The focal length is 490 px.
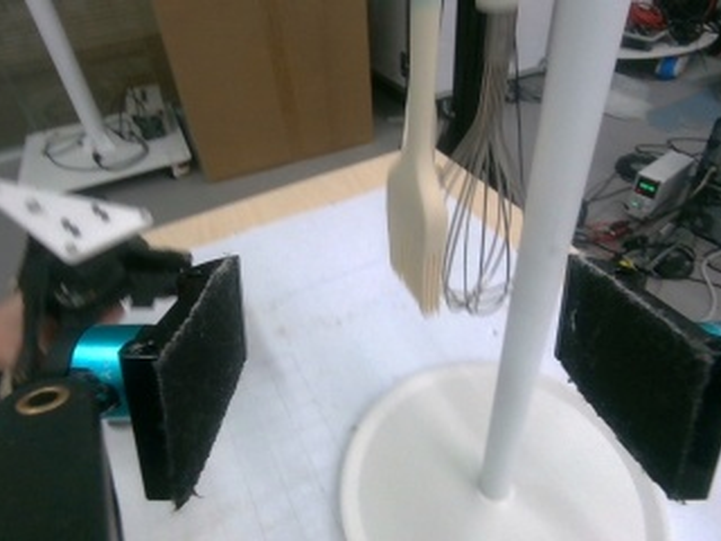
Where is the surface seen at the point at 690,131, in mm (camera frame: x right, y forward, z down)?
(1343, 2001, -565)

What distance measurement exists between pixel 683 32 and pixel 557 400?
2792mm

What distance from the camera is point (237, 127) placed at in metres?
1.855

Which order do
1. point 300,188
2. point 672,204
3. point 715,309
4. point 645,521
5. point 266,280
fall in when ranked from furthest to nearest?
point 672,204, point 715,309, point 300,188, point 266,280, point 645,521

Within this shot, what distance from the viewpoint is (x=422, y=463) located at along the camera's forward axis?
345mm

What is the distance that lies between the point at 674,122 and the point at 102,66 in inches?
97.70

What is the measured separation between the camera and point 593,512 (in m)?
0.310

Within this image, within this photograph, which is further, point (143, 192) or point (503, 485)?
point (143, 192)

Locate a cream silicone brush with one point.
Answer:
[415, 215]

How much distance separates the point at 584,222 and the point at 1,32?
2383mm

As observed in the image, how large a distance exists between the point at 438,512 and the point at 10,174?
2.436m

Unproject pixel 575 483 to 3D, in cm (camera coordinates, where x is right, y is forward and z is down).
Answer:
(14.2, 32.5, 14.1)

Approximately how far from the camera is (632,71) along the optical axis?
8.103 ft

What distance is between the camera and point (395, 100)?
2395 mm

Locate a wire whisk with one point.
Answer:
[483,237]

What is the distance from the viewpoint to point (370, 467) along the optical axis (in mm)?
345

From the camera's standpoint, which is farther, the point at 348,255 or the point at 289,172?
the point at 289,172

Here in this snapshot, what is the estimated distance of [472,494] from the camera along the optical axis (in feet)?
1.068

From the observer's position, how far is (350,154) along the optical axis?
207.1cm
